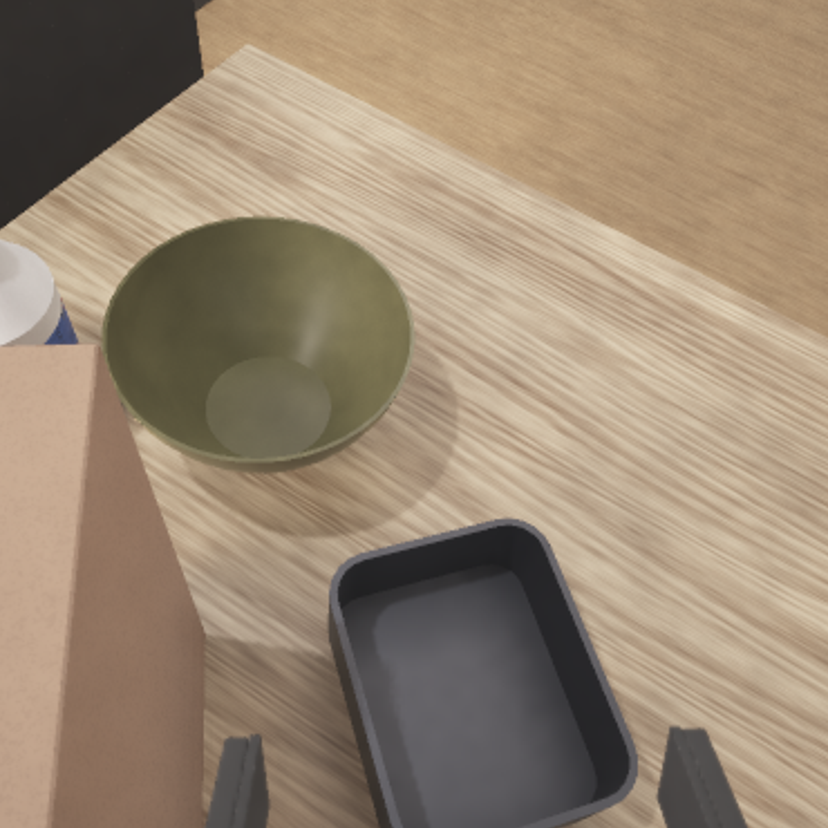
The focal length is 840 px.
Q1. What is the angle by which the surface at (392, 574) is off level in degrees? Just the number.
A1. 90

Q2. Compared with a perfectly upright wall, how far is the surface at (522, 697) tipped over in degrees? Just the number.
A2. 90

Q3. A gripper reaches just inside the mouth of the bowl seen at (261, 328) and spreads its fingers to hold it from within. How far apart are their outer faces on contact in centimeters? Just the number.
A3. 15.6

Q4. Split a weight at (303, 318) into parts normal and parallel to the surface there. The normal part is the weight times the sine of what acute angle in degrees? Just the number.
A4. 35

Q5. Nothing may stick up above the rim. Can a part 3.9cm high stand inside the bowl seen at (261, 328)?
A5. Yes.

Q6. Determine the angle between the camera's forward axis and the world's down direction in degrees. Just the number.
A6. 33

